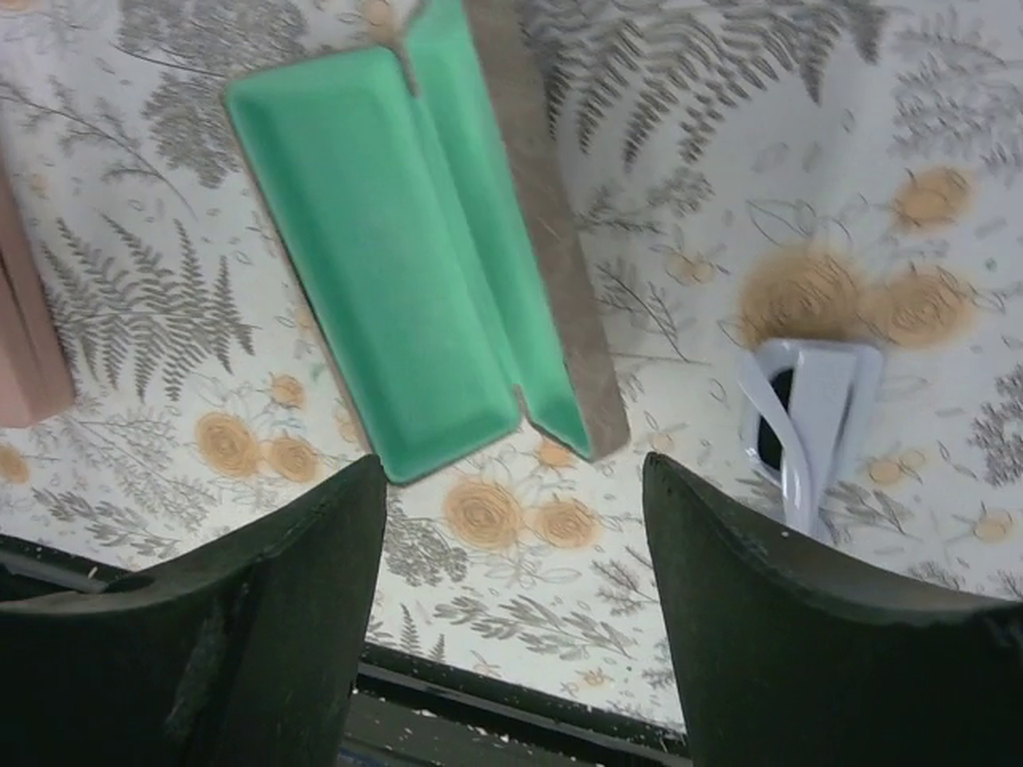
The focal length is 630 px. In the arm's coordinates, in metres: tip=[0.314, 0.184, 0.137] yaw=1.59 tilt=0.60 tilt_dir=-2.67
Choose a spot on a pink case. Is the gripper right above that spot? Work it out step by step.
Pink case: at (37, 390)
Where the gripper would land: (598, 340)
Error right in the image ≈ -0.297 m
Error up in the image ≈ -0.041 m
Image right, in the arm's axes = (cos(yaw), sin(yaw)) = (cos(1.59), sin(1.59)) = (-0.019, 1.000)
Image up, in the arm's axes = (-sin(yaw), cos(yaw)) = (-1.000, -0.019)
Move = error right × image right + error up × image up = -0.297 × (-0.019, 1.000) + (-0.041) × (-1.000, -0.019) = (0.047, -0.296) m
New position = tip + move = (0.314, 0.184) + (0.047, -0.296) = (0.361, -0.112) m
Distance to move = √(0.047² + (-0.296)²) = 0.300 m
Lined up (within 0.02 m)? 0.300 ≥ 0.02, so no
